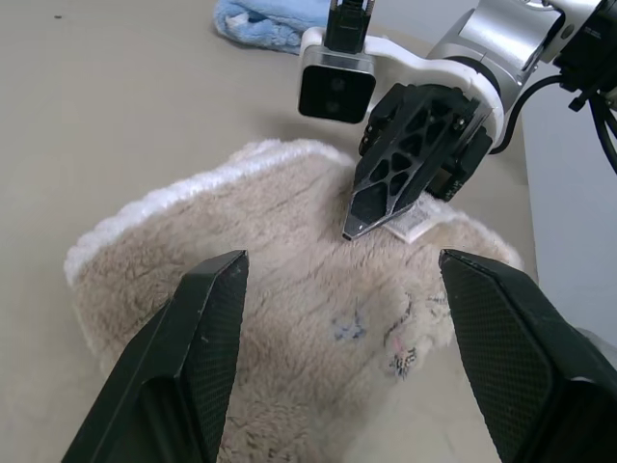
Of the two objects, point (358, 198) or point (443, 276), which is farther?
point (358, 198)

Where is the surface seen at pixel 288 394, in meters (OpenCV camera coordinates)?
(-0.006, 0.045, 0.106)

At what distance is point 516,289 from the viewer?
7.3cm

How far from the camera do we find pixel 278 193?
0.162 m

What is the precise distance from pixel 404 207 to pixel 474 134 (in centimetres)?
7.1

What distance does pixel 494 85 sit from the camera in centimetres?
20.4

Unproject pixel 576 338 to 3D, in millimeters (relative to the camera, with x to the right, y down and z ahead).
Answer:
(44, 17, 62)

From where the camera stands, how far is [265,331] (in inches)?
4.50

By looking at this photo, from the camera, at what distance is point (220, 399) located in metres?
0.074

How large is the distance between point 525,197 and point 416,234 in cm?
19.6

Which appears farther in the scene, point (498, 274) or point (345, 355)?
point (345, 355)

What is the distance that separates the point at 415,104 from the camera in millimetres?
174

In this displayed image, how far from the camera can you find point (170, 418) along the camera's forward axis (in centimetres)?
6.1

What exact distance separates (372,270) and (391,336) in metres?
0.027

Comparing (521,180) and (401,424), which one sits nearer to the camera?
(401,424)

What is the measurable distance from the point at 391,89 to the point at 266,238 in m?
0.113

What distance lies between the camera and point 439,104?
17.6 cm
